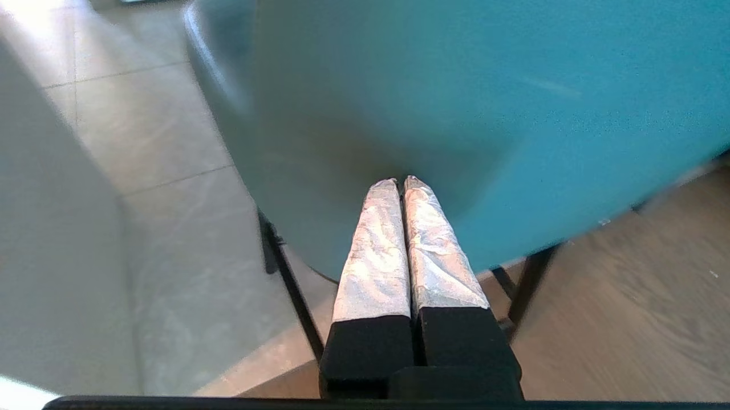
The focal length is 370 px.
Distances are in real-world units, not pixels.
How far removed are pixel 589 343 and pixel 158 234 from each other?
1058mm

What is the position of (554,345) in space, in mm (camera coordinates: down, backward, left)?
(300, -813, -416)

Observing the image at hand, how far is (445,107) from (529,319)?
851 millimetres

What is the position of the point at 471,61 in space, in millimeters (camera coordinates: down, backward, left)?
(-44, -110, -31)

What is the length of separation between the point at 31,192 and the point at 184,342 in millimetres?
392

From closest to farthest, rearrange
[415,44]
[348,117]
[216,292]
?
[415,44]
[348,117]
[216,292]

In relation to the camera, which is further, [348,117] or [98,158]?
[98,158]

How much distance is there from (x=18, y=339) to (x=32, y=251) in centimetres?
14.1

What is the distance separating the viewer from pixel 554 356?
0.797 metres

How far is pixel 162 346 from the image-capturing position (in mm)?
770

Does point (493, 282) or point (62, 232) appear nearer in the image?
point (62, 232)

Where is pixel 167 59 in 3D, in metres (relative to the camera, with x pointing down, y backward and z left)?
(-0.591, -1.461, 0.779)

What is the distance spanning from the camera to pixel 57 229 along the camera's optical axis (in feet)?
2.011

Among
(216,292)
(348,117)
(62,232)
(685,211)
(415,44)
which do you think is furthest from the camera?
(685,211)

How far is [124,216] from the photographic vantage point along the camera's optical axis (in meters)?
0.979

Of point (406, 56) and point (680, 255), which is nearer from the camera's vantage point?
point (406, 56)

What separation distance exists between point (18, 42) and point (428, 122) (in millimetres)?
2044

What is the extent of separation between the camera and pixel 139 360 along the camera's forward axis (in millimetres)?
750

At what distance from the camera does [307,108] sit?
13.3cm

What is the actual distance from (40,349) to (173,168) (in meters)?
0.711

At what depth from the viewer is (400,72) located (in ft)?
0.368

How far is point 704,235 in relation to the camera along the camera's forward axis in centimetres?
101.9

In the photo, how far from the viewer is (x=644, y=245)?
3.255 ft
